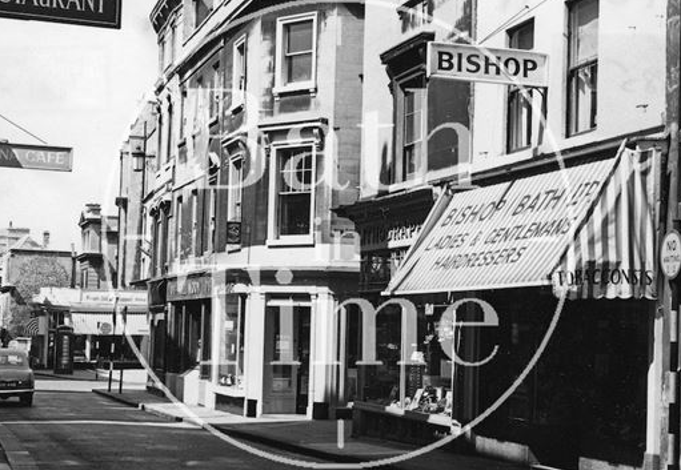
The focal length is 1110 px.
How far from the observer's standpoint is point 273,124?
1187 inches

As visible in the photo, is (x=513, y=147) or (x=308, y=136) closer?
(x=513, y=147)

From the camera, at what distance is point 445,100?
21.1 metres

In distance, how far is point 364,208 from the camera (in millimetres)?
23563

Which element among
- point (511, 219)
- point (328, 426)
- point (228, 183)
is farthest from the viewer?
point (228, 183)

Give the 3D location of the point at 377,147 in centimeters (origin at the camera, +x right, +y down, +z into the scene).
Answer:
(82, -194, 2440)

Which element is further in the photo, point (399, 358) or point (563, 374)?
point (399, 358)

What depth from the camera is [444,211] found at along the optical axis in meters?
19.9

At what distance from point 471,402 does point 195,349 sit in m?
18.7

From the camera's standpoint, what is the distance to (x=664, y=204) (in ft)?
48.3

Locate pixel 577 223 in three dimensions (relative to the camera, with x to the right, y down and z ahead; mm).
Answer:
(3204, -162, 14945)

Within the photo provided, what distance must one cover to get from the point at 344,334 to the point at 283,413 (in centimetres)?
381

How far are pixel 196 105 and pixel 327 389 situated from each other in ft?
41.4

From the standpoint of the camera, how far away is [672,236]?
14218mm

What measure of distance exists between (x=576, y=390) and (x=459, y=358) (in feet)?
10.9

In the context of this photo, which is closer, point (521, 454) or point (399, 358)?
point (521, 454)

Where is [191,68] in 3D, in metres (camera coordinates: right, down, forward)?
(-5.13, -5.73, 38.09)

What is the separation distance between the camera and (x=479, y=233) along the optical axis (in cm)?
1787

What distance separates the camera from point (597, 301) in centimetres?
1634

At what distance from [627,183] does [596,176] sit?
2.02ft

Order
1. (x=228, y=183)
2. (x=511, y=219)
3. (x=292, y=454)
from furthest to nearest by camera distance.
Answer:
(x=228, y=183) > (x=292, y=454) > (x=511, y=219)

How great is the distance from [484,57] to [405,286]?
4549 mm

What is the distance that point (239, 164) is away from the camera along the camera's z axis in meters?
31.7
